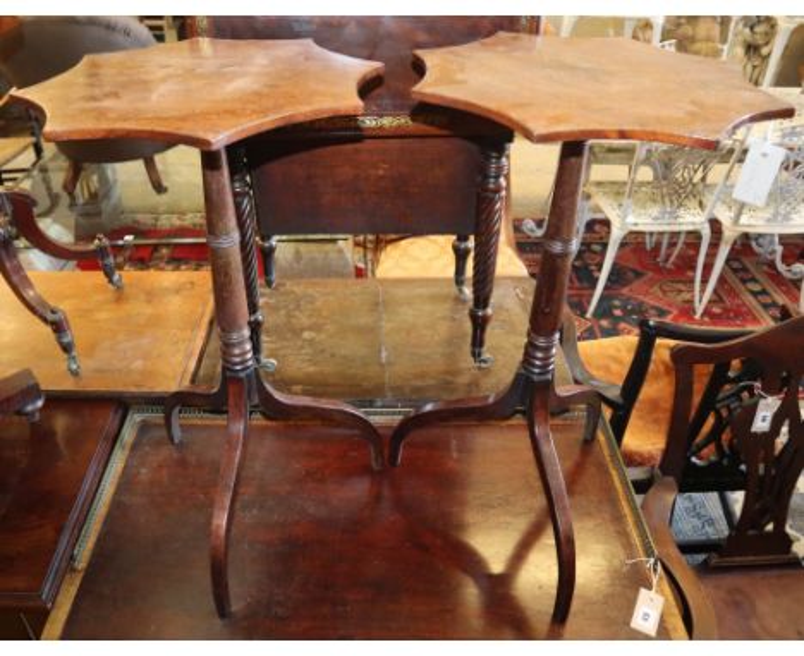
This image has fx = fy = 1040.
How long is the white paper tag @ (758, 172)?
0.3 ft
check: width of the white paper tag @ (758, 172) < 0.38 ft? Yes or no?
yes
